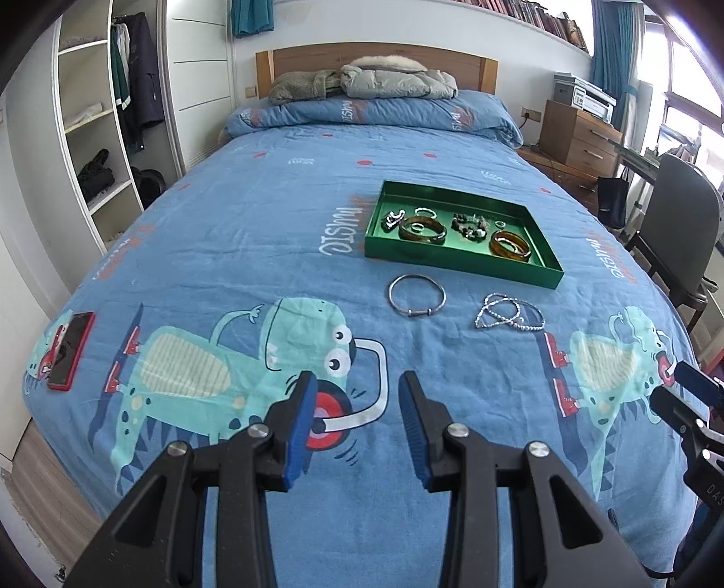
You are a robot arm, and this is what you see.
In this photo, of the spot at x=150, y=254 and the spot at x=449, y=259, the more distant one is the spot at x=150, y=254.
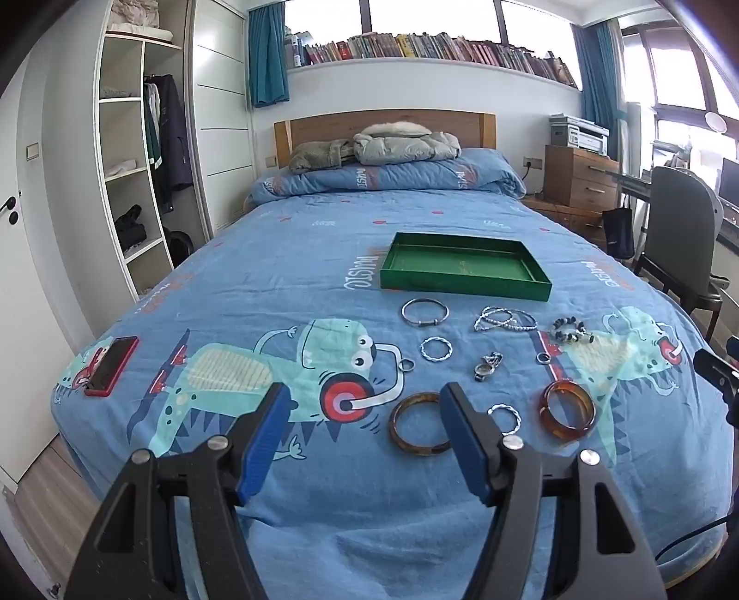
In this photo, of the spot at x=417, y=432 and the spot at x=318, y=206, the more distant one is the spot at x=318, y=206.
